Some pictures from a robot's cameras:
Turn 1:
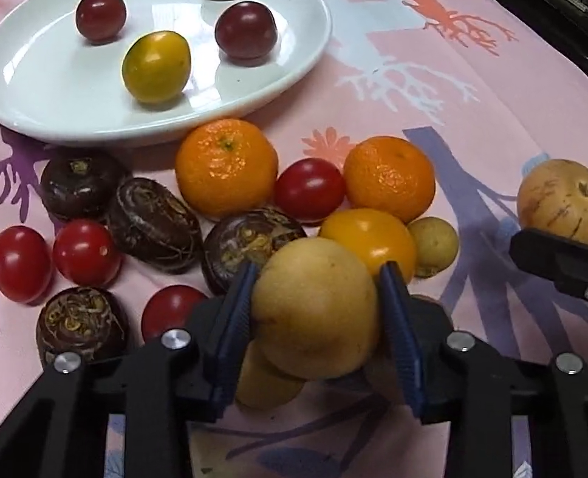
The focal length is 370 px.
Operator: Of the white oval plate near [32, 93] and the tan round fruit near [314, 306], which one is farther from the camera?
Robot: The white oval plate sits farther back.
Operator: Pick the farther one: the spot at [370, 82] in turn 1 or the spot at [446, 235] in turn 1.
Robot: Farther: the spot at [370, 82] in turn 1
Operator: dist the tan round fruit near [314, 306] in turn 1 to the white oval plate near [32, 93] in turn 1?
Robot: Straight line: 222 millimeters.
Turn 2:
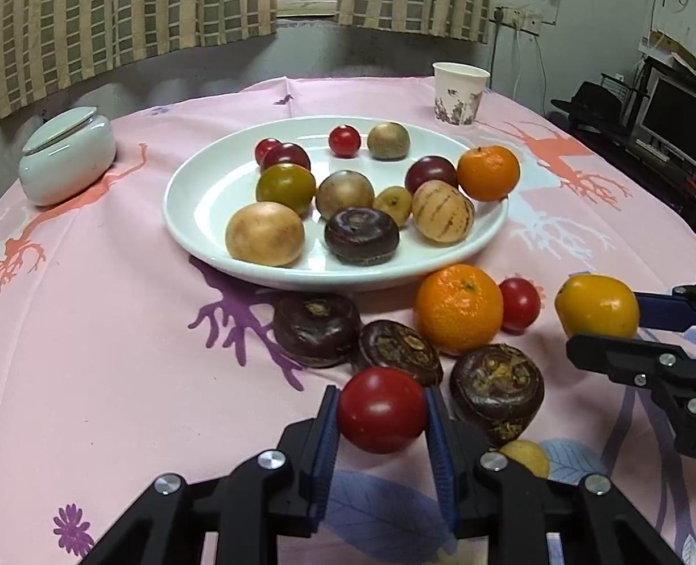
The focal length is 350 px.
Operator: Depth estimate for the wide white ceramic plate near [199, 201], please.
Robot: The wide white ceramic plate near [199, 201] sits about 250 millimeters away.
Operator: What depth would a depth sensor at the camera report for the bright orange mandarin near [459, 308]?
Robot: 153 millimeters from the camera.
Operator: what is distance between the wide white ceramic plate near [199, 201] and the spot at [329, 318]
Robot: Best guess: 163 millimeters.
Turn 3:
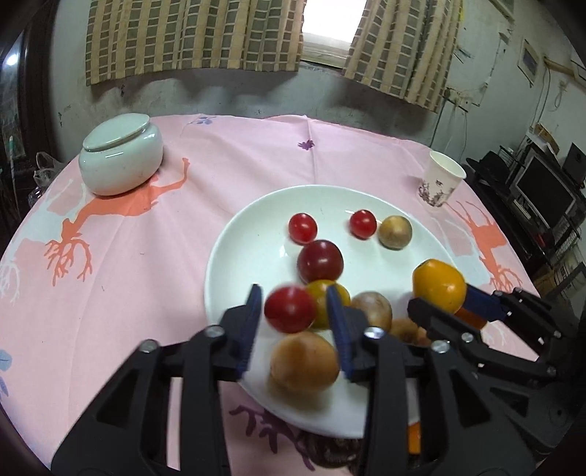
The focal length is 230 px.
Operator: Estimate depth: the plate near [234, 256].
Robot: Depth: 189 millimeters.
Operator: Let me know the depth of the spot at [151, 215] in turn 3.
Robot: 222 millimeters.
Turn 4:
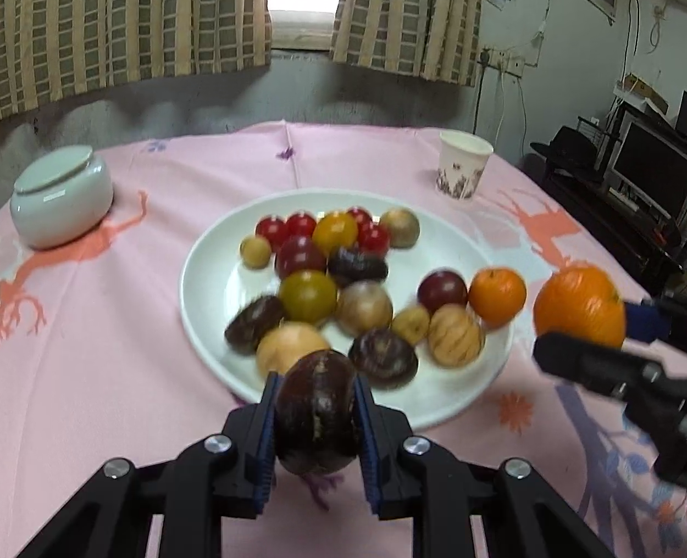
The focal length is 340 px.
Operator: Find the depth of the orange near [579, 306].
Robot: About 103 millimeters.
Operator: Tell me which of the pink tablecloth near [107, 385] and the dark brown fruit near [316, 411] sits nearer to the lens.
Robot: The closer one is the dark brown fruit.
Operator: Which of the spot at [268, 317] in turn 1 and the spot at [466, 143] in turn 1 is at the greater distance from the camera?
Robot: The spot at [466, 143] in turn 1 is the farther one.
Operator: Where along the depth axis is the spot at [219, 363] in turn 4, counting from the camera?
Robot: Maybe 176 millimeters.
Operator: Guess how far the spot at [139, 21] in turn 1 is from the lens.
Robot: 238 millimeters from the camera.
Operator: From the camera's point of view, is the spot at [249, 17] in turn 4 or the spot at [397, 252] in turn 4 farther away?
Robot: It's the spot at [249, 17] in turn 4.
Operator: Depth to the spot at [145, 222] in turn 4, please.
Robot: 319 millimeters.
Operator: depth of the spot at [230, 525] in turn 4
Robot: Approximately 137 millimeters.
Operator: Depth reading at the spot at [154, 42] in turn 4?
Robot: Roughly 599 millimeters.
